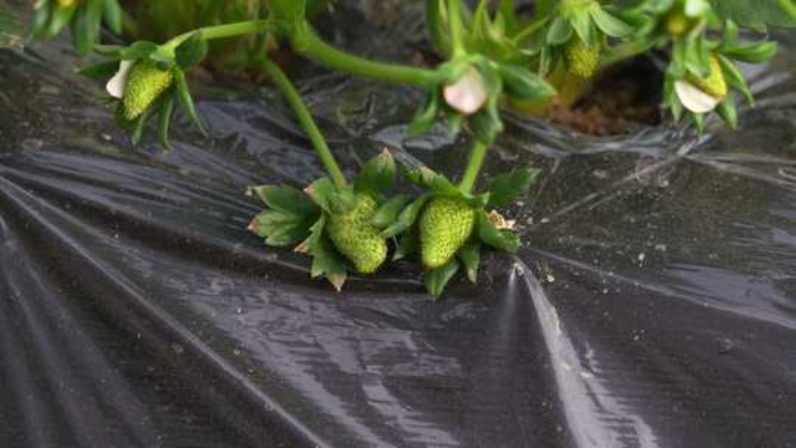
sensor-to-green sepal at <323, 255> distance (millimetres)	483
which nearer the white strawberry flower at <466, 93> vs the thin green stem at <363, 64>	white strawberry flower
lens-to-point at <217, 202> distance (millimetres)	506
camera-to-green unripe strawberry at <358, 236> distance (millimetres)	475
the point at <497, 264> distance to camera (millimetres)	485
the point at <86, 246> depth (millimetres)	487
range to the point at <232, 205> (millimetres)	506
